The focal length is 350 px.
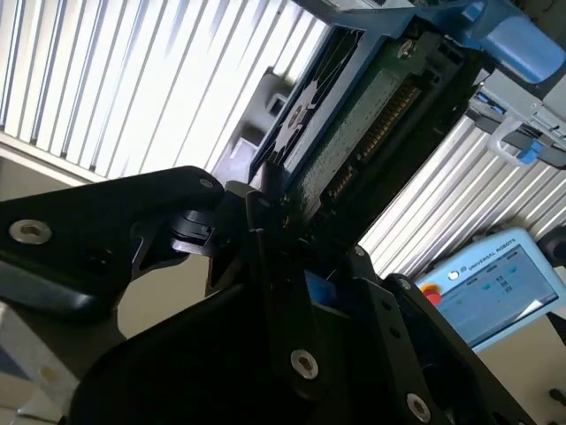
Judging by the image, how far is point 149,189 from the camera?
0.315ft

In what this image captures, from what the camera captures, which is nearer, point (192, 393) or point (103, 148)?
point (192, 393)

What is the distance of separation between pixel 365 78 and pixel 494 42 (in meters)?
0.043

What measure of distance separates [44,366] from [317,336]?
0.051 m

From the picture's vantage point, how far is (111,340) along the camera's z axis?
0.066m

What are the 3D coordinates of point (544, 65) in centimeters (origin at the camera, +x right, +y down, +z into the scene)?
(6.4, -3.5, 8.4)

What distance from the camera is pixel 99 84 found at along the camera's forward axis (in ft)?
1.473

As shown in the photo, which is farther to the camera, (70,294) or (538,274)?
(538,274)

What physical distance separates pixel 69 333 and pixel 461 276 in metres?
0.597

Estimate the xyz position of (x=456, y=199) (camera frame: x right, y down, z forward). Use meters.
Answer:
(0.263, -0.017, 0.523)

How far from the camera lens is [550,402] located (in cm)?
217.6

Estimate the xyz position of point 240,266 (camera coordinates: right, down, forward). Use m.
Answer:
(-0.011, 0.015, 0.097)

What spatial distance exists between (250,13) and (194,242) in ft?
1.276

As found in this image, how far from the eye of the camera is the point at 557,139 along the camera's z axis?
1.015 ft

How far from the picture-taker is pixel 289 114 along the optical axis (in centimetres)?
19.2

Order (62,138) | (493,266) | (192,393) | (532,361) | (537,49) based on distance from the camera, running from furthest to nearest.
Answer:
(532,361) > (493,266) > (62,138) > (537,49) > (192,393)

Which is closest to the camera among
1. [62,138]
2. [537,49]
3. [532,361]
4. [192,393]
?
[192,393]

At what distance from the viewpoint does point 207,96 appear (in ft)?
1.499

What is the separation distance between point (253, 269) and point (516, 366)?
2522mm

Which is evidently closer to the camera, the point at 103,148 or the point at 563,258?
the point at 103,148

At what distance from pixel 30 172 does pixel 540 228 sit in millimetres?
783

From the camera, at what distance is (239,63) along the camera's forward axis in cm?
43.8

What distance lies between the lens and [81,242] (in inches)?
2.84
